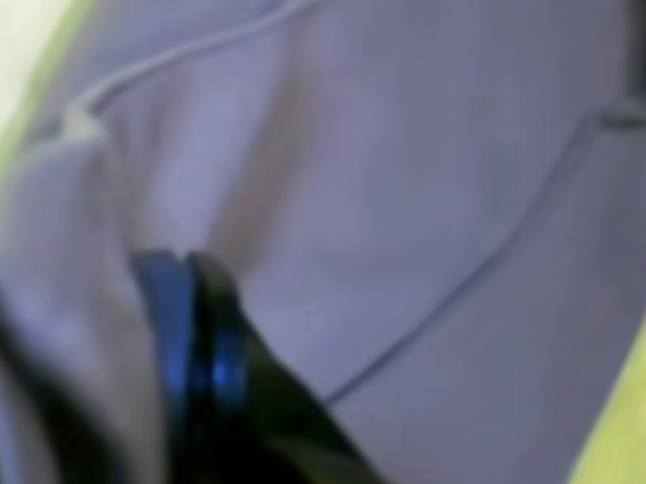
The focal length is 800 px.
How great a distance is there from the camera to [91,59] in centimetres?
16.6

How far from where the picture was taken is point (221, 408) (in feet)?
0.32

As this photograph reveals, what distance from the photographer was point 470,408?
0.24 metres

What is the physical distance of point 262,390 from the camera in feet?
0.32

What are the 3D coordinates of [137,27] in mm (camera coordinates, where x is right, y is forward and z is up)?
(-40, 172, 45)

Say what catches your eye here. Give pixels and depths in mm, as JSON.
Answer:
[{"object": "T-shirt", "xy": [62, 405], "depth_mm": 93}]

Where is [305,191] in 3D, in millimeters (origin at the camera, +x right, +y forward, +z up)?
(-5, 202, 12)

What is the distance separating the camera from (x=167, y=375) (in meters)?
0.10

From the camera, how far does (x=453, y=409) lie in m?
0.24

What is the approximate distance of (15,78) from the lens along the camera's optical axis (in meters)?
0.16

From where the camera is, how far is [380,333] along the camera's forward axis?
0.22 metres
